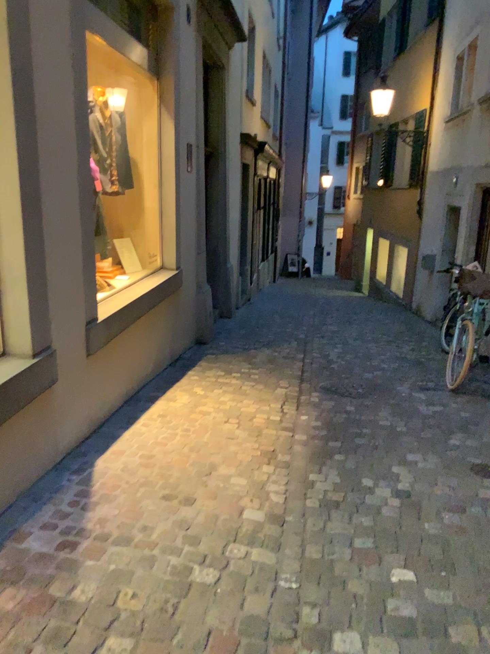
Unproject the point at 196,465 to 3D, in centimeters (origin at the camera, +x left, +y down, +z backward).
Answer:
(27, 83, -308)

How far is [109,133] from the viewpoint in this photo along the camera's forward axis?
462 cm

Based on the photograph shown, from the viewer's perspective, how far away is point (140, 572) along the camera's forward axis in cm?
207

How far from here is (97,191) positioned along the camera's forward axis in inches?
176

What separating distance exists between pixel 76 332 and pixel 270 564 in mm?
1612

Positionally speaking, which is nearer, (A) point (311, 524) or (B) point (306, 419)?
(A) point (311, 524)

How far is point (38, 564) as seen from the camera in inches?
81.1

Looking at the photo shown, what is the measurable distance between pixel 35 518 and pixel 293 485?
1.31 m

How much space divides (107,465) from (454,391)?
3.20 m

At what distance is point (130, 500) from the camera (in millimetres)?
2602

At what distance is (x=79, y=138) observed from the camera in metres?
2.92

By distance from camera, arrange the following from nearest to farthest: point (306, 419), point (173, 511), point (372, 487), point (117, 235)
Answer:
point (173, 511)
point (372, 487)
point (306, 419)
point (117, 235)

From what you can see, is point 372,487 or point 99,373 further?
point 99,373

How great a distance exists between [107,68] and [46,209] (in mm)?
2418

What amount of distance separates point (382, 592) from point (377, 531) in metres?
0.44

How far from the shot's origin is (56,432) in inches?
113

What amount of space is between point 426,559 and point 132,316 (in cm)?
265

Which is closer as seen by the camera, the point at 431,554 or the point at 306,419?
the point at 431,554

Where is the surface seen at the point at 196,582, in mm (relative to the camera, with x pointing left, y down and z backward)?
(180, 995, -2049)

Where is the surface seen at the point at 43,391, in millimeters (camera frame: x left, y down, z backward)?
(993, 351, -2676)

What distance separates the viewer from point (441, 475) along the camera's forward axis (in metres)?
3.12

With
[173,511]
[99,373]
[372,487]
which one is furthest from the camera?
[99,373]

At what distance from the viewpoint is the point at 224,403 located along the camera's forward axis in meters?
4.26
